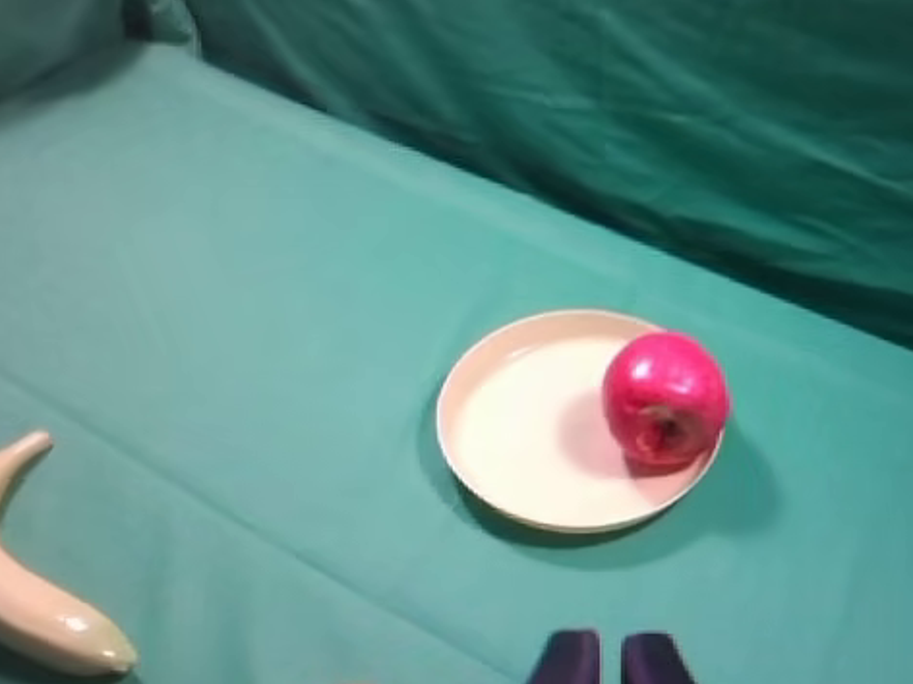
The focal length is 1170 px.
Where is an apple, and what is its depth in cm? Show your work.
Position in the image: (664, 389)
Edge pixels: (635, 339), (693, 456)
Span in the image = √((693 − 635)² + (456 − 339)²) = 131 px
True span ≈ 7.7 cm
Depth = focal length × true span ÷ span in the image = 1170 × 7.7 ÷ 131 = 68.8 cm
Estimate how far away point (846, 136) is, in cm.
76.4
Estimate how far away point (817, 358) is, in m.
0.789
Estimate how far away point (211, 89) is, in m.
0.982
